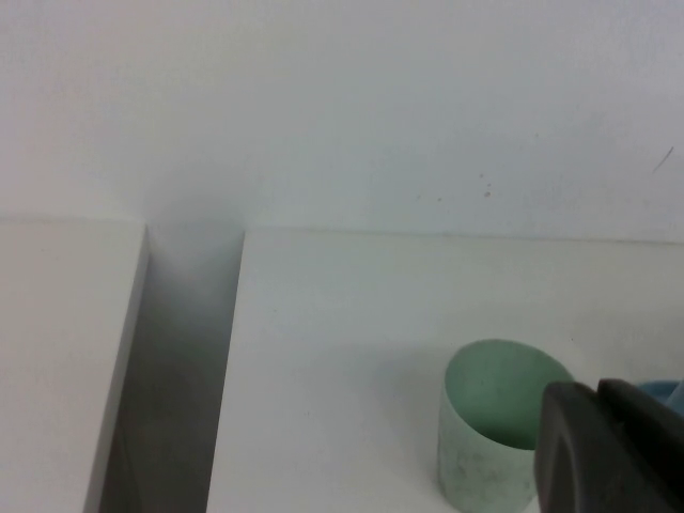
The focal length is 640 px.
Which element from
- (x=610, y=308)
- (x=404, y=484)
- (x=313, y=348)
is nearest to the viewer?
(x=404, y=484)

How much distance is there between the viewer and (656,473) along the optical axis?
0.083 metres

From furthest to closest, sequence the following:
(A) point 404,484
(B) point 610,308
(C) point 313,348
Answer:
(B) point 610,308 > (C) point 313,348 > (A) point 404,484

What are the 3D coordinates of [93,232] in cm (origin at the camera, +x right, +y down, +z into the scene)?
(-24.0, -3.2, 63.6)

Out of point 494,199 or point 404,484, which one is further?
point 494,199

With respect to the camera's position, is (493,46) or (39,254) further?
(39,254)

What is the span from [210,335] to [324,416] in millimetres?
304

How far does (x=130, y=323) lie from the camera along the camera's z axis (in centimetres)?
56.0

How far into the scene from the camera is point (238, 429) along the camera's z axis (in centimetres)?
45.2

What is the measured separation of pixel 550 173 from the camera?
1.993ft

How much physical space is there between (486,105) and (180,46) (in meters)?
0.262

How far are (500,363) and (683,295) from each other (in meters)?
0.298

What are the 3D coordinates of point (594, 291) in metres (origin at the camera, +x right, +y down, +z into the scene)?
(0.238, 0.024, 0.602)

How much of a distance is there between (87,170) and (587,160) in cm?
46.2

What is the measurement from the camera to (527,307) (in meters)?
0.578

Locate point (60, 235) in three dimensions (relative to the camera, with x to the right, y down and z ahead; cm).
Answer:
(-26.8, -2.8, 62.8)

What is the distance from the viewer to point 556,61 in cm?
53.9

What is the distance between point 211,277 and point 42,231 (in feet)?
0.550

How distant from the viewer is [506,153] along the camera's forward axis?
0.593 m

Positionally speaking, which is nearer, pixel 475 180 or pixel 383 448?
pixel 383 448

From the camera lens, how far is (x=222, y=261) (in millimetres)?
669

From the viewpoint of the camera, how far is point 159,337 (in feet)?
2.410

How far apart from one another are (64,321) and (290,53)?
0.941ft
